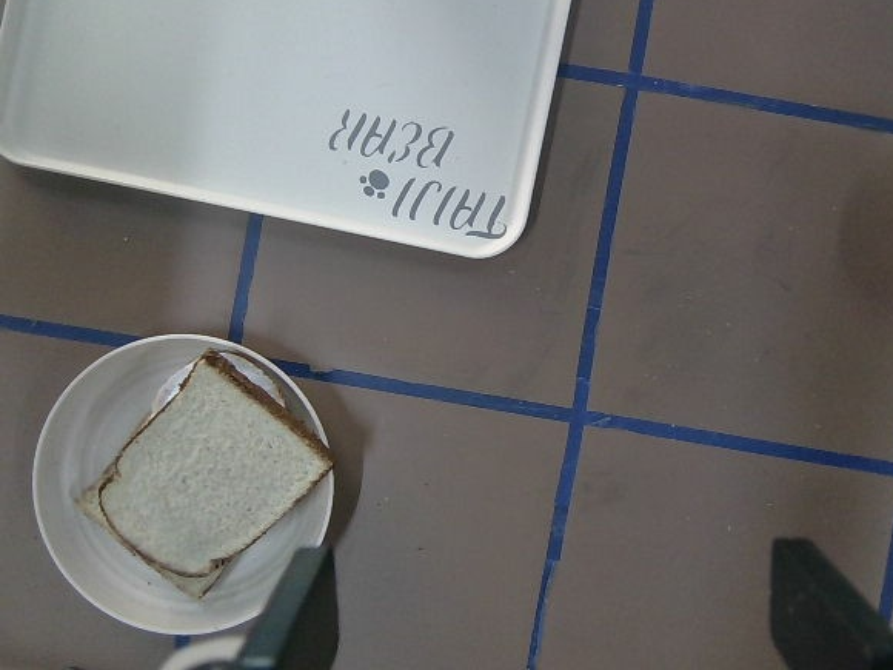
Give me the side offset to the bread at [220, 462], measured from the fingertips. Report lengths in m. 0.189m left
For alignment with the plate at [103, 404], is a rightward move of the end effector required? no
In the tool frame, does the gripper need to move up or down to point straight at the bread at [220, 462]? down
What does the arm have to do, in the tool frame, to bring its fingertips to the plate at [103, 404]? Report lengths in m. 0.281m left, then 0.050m down, then 0.325m forward
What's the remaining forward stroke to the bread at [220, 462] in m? around 0.291m
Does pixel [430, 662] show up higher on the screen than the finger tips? no
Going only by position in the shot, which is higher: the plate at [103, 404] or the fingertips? the plate at [103, 404]
